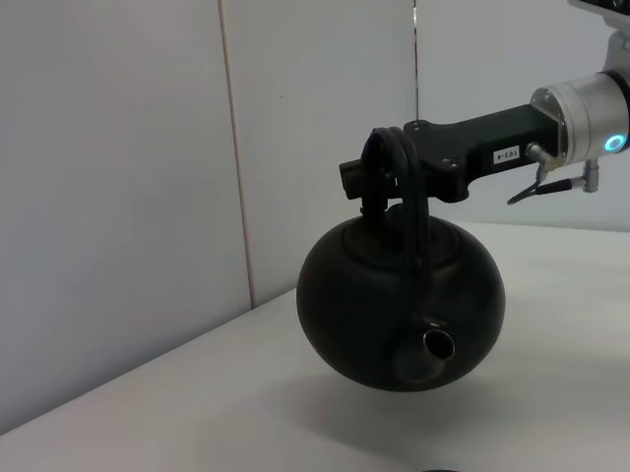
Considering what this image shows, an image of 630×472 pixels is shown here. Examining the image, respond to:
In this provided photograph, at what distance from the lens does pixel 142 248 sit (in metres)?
0.516

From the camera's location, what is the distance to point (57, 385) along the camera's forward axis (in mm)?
468

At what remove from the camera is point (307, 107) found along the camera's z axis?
2.231 feet

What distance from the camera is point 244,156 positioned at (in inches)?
23.80

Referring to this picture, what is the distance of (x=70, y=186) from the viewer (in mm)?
458

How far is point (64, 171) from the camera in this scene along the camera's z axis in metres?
0.454

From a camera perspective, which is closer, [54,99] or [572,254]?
[54,99]

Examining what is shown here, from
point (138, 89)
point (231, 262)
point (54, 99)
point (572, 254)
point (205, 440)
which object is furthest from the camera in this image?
point (572, 254)

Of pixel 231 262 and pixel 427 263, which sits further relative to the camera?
pixel 231 262

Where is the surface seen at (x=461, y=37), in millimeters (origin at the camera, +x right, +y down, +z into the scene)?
(210, -276, 830)

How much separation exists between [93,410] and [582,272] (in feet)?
1.630

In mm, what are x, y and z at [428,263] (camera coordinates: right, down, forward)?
(66, 14, 330)

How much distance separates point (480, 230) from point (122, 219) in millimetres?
532

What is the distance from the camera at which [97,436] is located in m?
0.412

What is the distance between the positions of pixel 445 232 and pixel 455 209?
1.913 feet

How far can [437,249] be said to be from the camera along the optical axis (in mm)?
343

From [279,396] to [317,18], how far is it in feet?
1.439

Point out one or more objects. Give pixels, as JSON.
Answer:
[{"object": "teacup", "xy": [444, 470]}]
